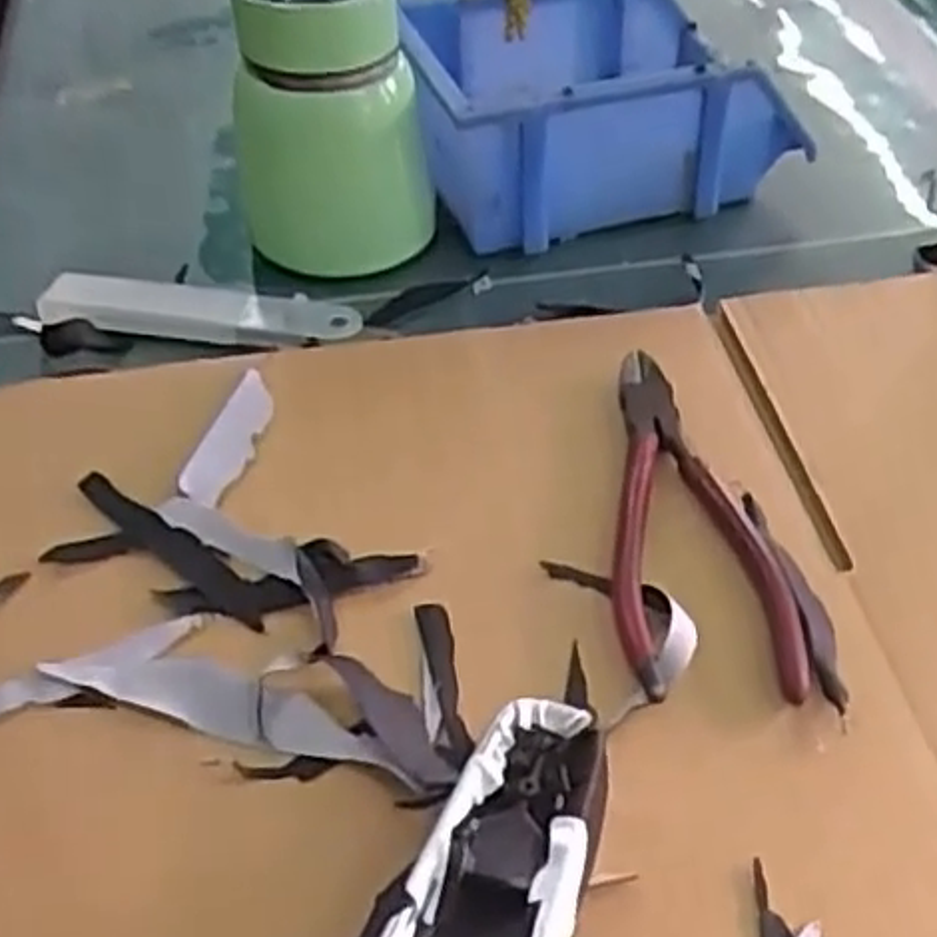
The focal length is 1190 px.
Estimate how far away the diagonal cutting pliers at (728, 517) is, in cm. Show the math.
Edge pixels: (633, 352), (799, 705)
Real size parallel to the image plane ≈ 13.3 cm
Size in pixels = √((799 - 633)² + (705 - 352)²) = 390 px
Distance from the camera = focal length · real size / size in pixels = 1190 · 13.3 / 390 = 40.6 cm
